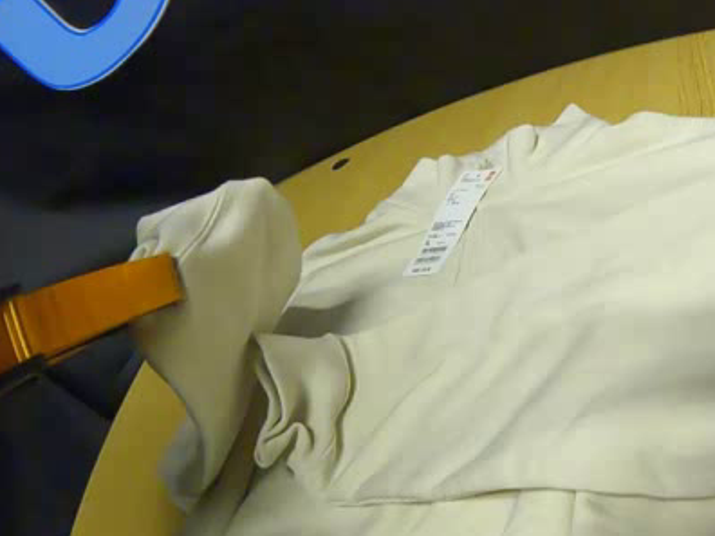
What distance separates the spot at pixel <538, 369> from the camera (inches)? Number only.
10
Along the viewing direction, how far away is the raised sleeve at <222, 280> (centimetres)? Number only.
33
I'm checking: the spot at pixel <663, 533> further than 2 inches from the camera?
Yes.
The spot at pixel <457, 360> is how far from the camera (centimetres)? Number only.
30
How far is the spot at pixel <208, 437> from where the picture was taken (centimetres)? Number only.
32
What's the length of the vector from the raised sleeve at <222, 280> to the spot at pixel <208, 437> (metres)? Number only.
0.10
